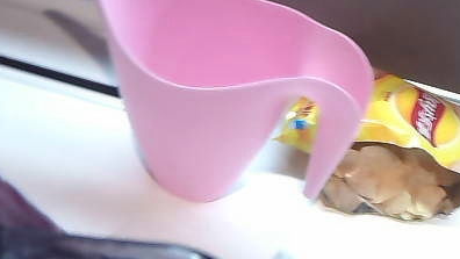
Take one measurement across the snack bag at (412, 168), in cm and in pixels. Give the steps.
Real span ≈ 14.1 cm
Edge pixels: (390, 217), (443, 100)
Span in pixels = √((443 − 390)² + (217 − 100)²) = 128 px
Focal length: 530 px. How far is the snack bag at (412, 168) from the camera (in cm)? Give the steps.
Distance from the camera = focal length × real span ÷ span in pixels = 530 × 14.1 ÷ 128 = 58.4 cm
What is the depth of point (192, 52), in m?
0.47
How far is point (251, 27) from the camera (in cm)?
44.3
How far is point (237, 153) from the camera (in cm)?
43.4
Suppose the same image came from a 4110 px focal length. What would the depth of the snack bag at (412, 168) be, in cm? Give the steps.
Distance from the camera = focal length × real span ÷ span in pixels = 4110 × 14.1 ÷ 128 = 452.7 cm
